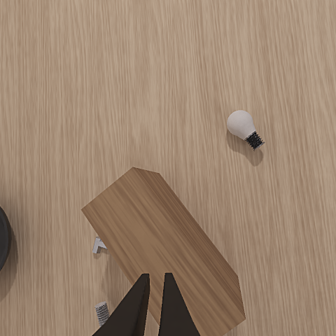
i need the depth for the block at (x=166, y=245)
The block at (x=166, y=245) lies at roughly 0.178 m from the camera.
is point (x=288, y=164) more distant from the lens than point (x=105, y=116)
no
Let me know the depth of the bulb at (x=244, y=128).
From the look of it, the bulb at (x=244, y=128) is 0.232 m from the camera.
